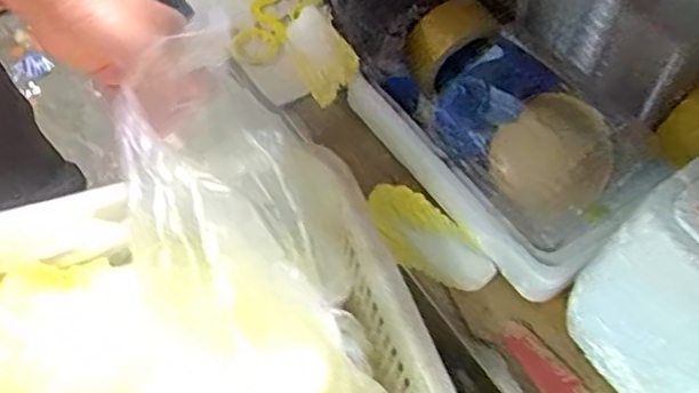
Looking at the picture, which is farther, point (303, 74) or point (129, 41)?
point (303, 74)

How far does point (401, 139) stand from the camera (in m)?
0.615

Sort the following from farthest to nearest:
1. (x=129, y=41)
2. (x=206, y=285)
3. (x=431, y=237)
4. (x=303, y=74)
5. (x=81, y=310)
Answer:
(x=303, y=74) → (x=431, y=237) → (x=81, y=310) → (x=129, y=41) → (x=206, y=285)

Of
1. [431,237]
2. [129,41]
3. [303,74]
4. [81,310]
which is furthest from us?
[303,74]

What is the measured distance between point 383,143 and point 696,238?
324mm

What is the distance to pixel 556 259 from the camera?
532 mm

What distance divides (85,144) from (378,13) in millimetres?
536

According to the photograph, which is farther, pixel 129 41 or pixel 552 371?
pixel 552 371

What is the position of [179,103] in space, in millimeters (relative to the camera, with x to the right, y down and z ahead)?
(-116, -64, 440)

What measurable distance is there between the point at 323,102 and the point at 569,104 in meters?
0.244

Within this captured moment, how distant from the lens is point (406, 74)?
1.942ft

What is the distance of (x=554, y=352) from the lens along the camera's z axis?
20.83 inches

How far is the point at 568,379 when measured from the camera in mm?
518

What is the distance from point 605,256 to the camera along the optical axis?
439mm

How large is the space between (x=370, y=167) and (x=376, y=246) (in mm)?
140

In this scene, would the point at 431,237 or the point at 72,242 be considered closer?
the point at 72,242

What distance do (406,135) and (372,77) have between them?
66mm

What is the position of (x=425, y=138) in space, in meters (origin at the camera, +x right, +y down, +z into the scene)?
(0.071, -0.054, 0.599)

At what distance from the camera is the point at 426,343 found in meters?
0.461

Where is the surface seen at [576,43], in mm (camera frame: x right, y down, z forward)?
(201, -135, 569)

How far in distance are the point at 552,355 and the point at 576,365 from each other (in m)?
0.020

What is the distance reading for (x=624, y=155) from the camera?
50.9cm

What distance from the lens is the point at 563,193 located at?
1.699 feet
